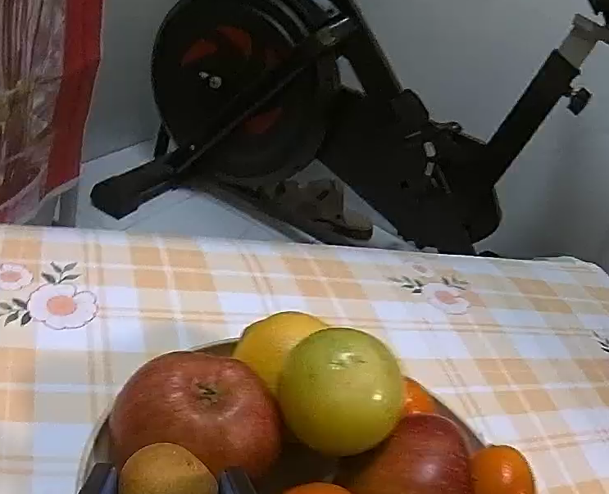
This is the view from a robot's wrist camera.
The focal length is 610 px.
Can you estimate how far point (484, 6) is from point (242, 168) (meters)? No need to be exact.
around 0.7 meters

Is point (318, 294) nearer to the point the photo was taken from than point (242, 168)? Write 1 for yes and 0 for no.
1

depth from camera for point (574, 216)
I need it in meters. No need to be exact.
around 1.3 meters

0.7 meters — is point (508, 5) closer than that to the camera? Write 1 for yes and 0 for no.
0

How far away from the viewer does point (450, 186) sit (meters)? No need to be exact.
around 1.2 meters

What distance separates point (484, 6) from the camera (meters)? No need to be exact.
around 1.3 meters

